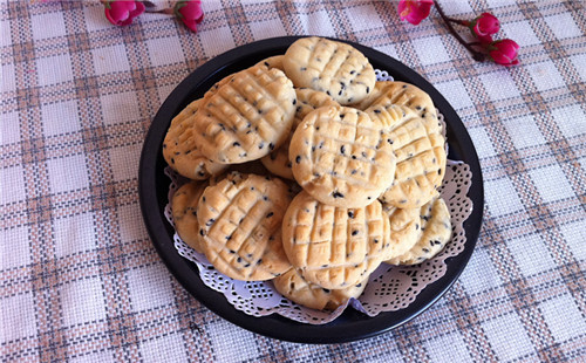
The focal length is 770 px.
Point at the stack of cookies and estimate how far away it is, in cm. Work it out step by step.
Pixel: (311, 173)
Edge pixels: (165, 159), (440, 183)
Size in the image = sqrt((440 - 165)^2 + (183 - 159)^2) = 276 px
Real size: about 15.5 cm
Distance = focal length * real size / size in the image = 770 * 15.5 / 276 = 43.2 cm
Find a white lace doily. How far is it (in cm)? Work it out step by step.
Pixel: (380, 281)
Edge pixels: (211, 288), (464, 234)
Size in the image = sqrt((464 - 211)^2 + (288 - 234)^2) = 259 px
Real size: about 15.1 cm
Distance = focal length * real size / size in the image = 770 * 15.1 / 259 = 44.9 cm
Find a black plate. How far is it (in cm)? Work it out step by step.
Pixel: (277, 322)
Edge pixels: (143, 153), (467, 261)
Size in the image = sqrt((467 - 143)^2 + (261 - 153)^2) = 342 px
Real size: about 20.2 cm
Distance = focal length * real size / size in the image = 770 * 20.2 / 342 = 45.5 cm
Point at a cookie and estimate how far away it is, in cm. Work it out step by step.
Pixel: (334, 241)
Edge pixels: (283, 233), (387, 248)
Size in the image = sqrt((387 - 283)^2 + (248 - 233)^2) = 105 px
Real size: about 5.8 cm
Distance = focal length * real size / size in the image = 770 * 5.8 / 105 = 42.5 cm
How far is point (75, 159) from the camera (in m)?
0.51
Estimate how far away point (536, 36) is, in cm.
59.6
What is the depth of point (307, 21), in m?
0.59
